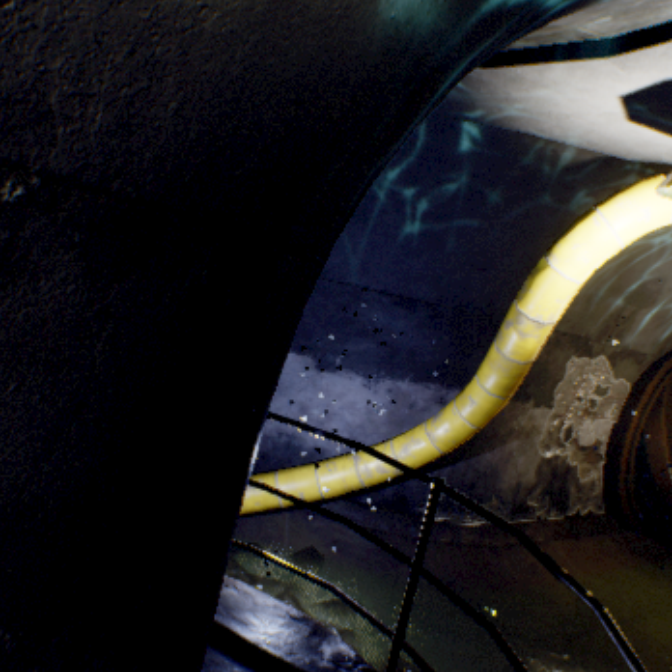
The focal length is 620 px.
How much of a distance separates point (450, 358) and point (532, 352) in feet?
5.01

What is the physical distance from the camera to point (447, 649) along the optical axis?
5741 millimetres

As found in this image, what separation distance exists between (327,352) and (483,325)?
1844 millimetres

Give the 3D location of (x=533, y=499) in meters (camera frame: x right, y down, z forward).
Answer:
(2.65, 2.20, 7.95)

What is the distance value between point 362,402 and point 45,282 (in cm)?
632

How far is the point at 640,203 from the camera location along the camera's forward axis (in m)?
4.79

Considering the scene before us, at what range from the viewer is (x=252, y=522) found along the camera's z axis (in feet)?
23.2

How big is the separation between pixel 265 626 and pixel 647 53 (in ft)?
13.1

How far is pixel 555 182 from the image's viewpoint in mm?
5896

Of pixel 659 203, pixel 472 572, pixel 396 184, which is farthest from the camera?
pixel 472 572

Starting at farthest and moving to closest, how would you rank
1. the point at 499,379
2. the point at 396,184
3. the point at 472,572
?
1. the point at 472,572
2. the point at 396,184
3. the point at 499,379

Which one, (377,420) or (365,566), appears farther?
(377,420)

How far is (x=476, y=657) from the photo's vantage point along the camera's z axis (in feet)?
18.7

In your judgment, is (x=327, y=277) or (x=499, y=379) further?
(x=327, y=277)

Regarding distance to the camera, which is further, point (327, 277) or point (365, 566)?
point (327, 277)

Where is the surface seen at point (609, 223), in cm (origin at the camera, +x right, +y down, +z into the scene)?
(218, -88, 486)

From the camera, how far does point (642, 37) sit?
3.32 meters

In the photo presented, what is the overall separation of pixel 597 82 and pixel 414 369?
3903 mm

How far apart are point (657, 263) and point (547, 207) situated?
1.97 m

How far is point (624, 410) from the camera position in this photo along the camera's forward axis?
8.57 meters

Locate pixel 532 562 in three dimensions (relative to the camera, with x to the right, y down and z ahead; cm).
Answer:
(249, 289, 748)

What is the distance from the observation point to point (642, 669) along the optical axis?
71.0 inches

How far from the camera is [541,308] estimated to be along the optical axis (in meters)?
5.31
